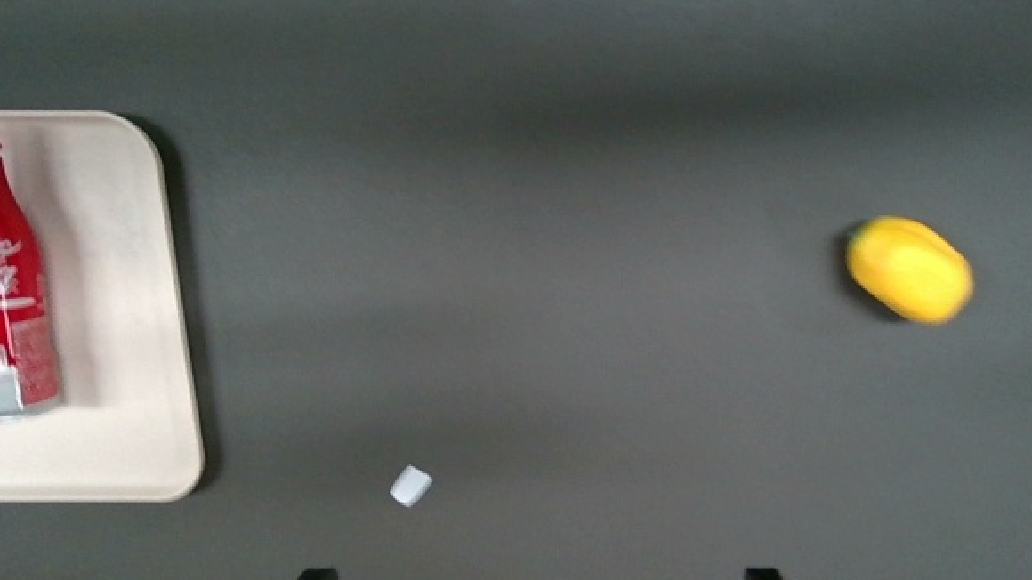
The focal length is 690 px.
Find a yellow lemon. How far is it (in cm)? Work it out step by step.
Location: (899, 260)
Edge pixels: (857, 228), (961, 306)
Size in the image = √((961 − 857)² + (306 − 228)²) = 130 px
Actual size ≈ 8.1 cm
Distance from the camera = focal length × actual size / size in the image = 690 × 8.1 / 130 = 43.0 cm
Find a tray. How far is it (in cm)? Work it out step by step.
Location: (120, 442)
Edge pixels: (101, 112), (101, 500)
Size in the image = 500 − 112 = 388 px
Actual size ≈ 27.1 cm
Distance from the camera = focal length × actual size / size in the image = 690 × 27.1 / 388 = 48.2 cm
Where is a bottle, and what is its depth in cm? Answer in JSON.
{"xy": [29, 370], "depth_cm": 43.2}
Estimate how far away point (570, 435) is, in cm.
48.8
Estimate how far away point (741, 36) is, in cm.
42.9
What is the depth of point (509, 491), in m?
0.498
